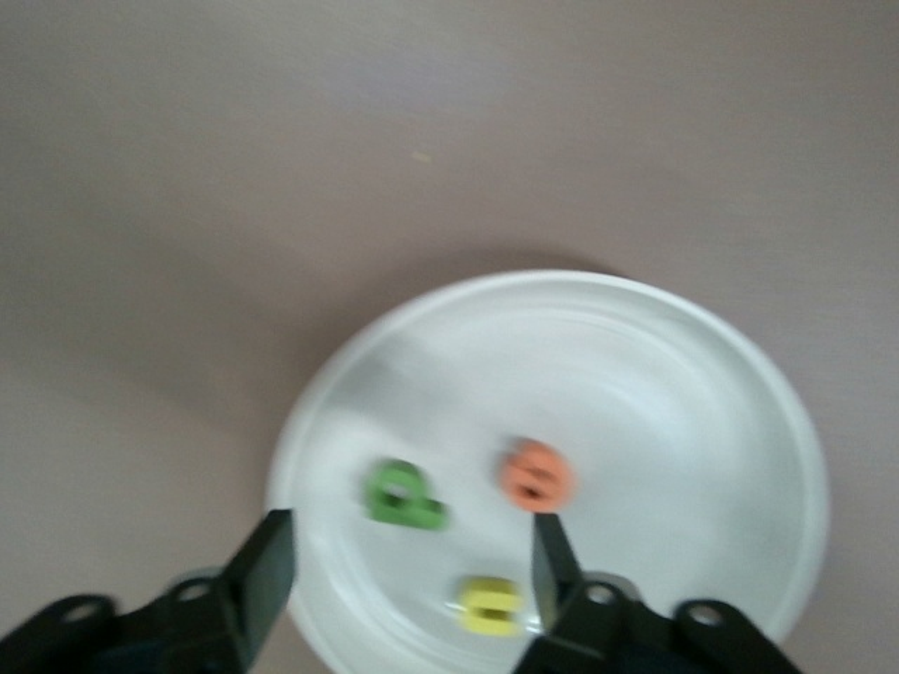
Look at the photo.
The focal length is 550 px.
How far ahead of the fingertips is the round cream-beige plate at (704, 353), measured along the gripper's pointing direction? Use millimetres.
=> around 33mm
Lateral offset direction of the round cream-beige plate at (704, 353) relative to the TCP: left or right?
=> right
